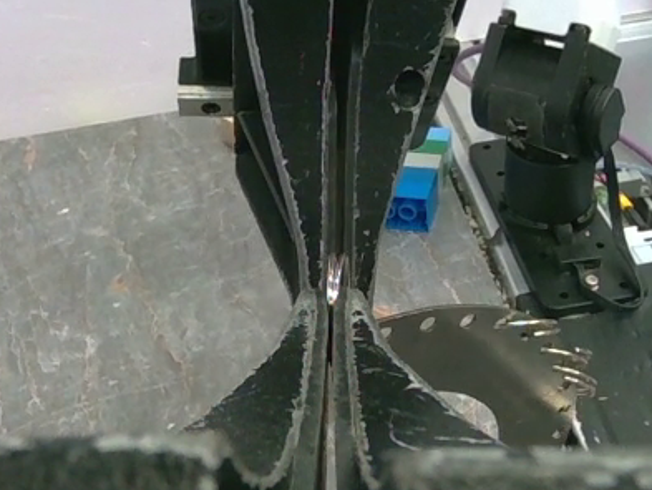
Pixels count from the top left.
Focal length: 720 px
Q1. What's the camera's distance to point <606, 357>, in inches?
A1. 16.7

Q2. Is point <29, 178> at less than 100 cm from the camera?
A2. Yes.

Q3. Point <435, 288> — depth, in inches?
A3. 19.3

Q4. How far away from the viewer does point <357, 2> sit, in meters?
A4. 0.155

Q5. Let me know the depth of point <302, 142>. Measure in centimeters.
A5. 16.6

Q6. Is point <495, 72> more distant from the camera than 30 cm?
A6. Yes.

